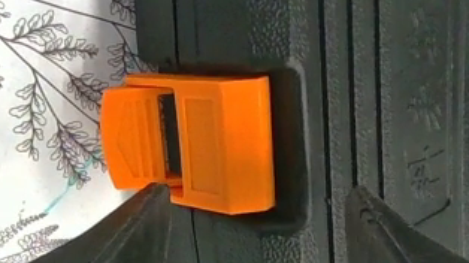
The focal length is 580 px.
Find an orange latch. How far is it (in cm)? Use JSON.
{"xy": [194, 135], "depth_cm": 15.7}
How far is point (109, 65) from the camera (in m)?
0.186
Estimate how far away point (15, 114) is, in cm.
16.8
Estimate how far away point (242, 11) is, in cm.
14.6
